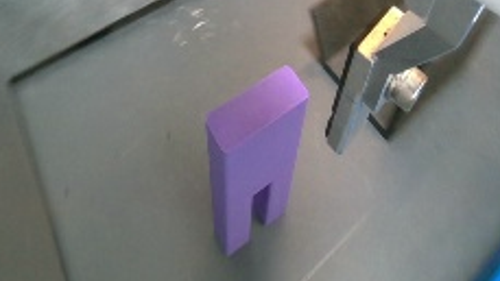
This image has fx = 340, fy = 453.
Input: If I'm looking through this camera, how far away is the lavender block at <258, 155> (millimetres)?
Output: 182 mm.
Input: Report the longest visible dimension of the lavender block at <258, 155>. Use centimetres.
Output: 10.3 cm.
